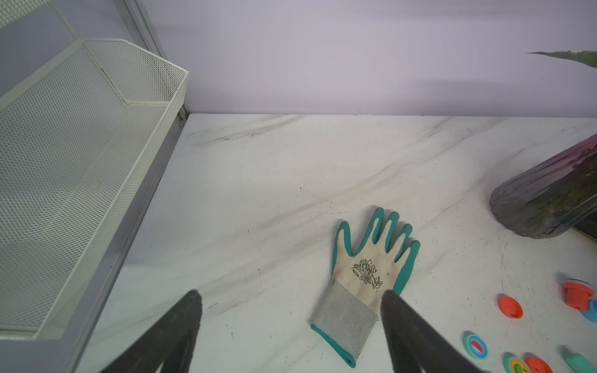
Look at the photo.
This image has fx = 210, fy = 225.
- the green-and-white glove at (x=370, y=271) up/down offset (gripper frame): 17.5cm down.
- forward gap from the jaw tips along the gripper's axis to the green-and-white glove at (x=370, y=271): 17.4cm.
